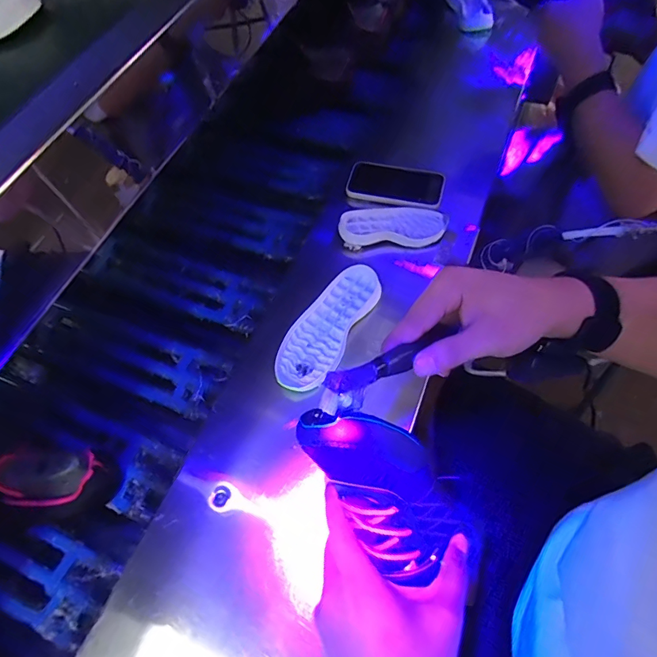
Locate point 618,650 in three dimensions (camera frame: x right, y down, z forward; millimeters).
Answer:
(201, 223, 295)

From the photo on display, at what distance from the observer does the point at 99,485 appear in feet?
1.695

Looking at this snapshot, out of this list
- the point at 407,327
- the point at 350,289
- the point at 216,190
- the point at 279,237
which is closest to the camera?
the point at 407,327

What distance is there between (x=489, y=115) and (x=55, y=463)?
92.4cm

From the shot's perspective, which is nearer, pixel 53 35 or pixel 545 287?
pixel 545 287

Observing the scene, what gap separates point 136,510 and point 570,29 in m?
0.907

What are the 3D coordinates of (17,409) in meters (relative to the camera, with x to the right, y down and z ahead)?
(-0.447, 0.117, 0.611)

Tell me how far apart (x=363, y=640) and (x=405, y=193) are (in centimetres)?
64.9

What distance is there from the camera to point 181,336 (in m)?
0.665

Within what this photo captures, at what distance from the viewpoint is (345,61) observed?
87.0 centimetres

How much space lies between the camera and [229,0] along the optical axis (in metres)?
0.806

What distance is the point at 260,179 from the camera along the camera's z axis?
81.9 cm

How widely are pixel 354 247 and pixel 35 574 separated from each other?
1.957ft

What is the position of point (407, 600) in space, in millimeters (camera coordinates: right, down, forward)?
(51, 177, 277)

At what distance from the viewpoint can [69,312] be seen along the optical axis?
0.696 meters

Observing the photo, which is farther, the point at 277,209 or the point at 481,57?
the point at 481,57

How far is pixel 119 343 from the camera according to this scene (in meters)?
0.661

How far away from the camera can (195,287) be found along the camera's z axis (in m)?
0.705

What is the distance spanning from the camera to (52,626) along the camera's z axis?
0.488 meters

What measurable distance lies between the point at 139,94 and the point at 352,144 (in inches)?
18.00

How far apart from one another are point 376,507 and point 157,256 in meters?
0.623

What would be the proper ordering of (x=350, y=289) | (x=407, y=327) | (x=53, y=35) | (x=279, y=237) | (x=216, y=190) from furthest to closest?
(x=216, y=190) → (x=279, y=237) → (x=350, y=289) → (x=53, y=35) → (x=407, y=327)
